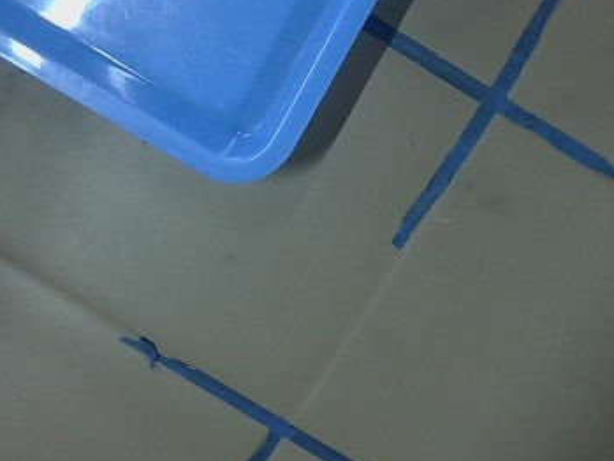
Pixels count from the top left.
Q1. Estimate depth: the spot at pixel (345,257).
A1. Close to 48.4 cm.

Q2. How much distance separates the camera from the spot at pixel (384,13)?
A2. Roughly 44.7 cm.

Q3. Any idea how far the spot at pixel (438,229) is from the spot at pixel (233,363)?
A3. About 15.3 cm.

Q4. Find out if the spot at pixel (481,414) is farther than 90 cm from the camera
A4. No.

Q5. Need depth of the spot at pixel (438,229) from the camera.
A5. The spot at pixel (438,229) sits about 47.0 cm away.

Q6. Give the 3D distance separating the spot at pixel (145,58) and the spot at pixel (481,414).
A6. Somewhere around 29.0 cm.

